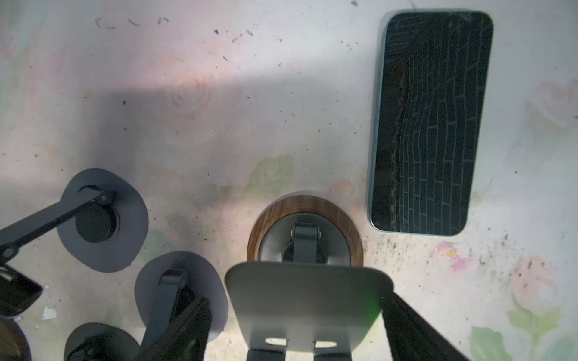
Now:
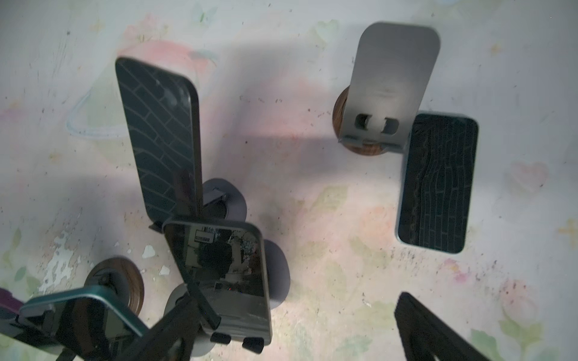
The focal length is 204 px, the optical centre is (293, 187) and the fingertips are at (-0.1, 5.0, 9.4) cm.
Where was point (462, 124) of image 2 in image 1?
[464, 28]
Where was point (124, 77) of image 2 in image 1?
out of view
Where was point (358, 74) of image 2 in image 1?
out of view
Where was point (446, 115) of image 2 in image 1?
[439, 11]
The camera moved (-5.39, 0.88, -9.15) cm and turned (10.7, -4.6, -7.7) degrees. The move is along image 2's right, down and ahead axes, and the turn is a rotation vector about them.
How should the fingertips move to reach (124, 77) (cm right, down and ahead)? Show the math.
Match in image 1: out of view, so can't triangulate
Estimated depth ≈ 14.8 cm
Right of the camera ≈ -12.3 cm
Down from the camera ≈ -7.5 cm
Offset = (right, down, depth) - fingertips = (-12.3, -7.5, 14.8) - (-0.1, 5.0, 9.4) = (-12.2, -12.5, 5.4) cm
Is that point where the fingertips would close? no
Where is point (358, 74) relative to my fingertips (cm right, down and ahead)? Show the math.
Match in image 1: out of view, so can't triangulate
Estimated depth ≈ 19.3 cm
Right of the camera ≈ 6.1 cm
Down from the camera ≈ -10.1 cm
Offset = (right, down, depth) - fingertips = (6.1, -10.1, 19.3) - (-0.1, 5.0, 9.4) = (6.2, -15.1, 9.9) cm
Is that point where the fingertips would close? no
